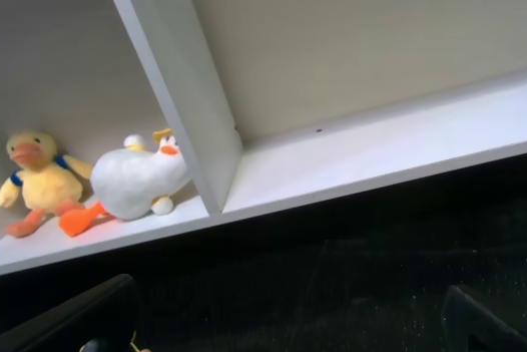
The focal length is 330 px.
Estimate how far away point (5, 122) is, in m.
0.431
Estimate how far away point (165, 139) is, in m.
0.339
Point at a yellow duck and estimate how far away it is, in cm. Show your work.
Position in the image: (46, 181)
Opposite edges: (35, 230), (52, 138)
Size in the image = √((52 - 35)² + (230 - 138)²) = 94 px
Real size ≈ 11.9 cm
Distance from the camera = focal length × real size / size in the image = 330 × 11.9 / 94 = 41.8 cm
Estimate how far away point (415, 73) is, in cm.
46.6
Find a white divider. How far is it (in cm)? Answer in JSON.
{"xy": [161, 20], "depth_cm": 29.2}
